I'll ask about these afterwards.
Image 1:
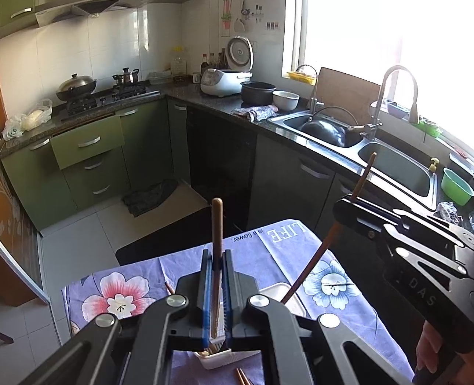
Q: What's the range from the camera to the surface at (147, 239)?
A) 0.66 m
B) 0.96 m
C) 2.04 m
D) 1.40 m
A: D)
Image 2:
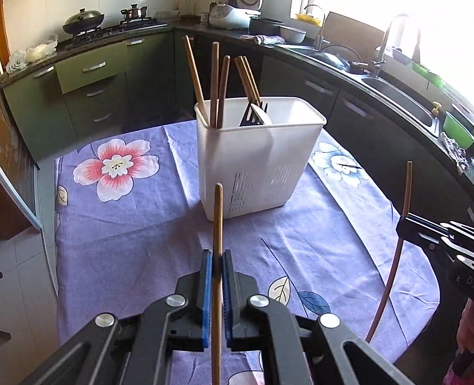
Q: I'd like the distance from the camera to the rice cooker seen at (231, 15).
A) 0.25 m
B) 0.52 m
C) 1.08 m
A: C)
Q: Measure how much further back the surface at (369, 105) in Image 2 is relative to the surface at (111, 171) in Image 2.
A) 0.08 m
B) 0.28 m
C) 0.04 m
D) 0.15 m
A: B)
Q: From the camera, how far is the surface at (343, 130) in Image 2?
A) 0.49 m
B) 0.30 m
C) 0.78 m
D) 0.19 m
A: C)
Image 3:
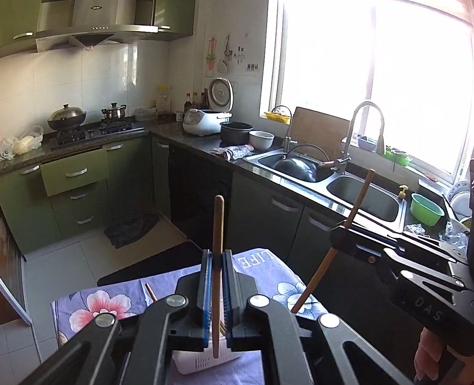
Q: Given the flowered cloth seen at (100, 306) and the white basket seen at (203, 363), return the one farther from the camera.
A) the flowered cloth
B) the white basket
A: A)
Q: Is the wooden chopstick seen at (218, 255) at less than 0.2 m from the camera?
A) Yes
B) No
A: A)
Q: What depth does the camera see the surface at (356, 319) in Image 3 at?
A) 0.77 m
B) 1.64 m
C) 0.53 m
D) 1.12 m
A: A)
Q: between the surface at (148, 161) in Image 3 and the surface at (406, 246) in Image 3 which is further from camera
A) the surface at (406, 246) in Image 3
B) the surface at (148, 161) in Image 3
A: B)
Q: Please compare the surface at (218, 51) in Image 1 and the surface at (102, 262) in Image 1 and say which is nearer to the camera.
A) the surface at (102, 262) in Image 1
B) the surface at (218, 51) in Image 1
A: A)
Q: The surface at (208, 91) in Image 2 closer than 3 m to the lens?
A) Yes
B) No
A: A)
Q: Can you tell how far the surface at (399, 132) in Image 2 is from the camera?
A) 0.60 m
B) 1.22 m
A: A)
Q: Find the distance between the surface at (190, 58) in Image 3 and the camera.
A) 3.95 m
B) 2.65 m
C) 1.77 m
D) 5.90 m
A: C)
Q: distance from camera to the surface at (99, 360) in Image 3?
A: 0.04 m
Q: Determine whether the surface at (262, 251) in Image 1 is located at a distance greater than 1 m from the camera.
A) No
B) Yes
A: A)
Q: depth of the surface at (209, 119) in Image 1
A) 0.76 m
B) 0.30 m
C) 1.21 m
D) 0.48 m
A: C)
